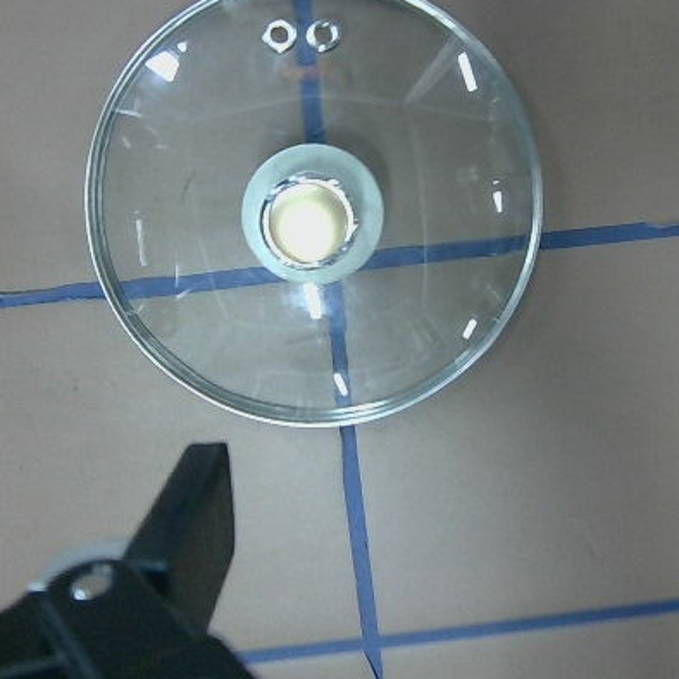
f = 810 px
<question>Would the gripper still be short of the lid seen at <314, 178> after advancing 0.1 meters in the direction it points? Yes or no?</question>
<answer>Yes</answer>
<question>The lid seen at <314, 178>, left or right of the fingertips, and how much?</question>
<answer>Left: 0.062 meters</answer>
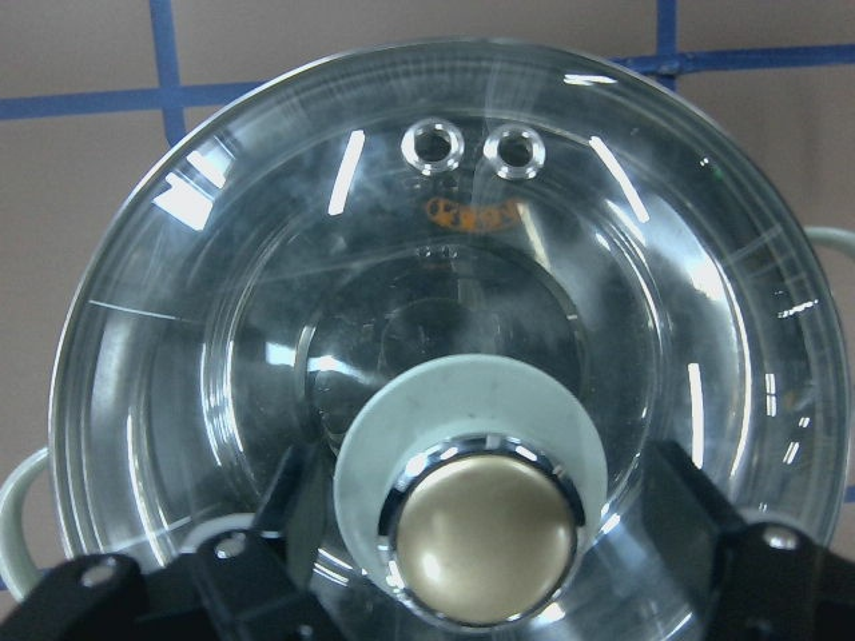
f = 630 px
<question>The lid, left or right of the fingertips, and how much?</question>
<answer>Left: 0.020 meters</answer>
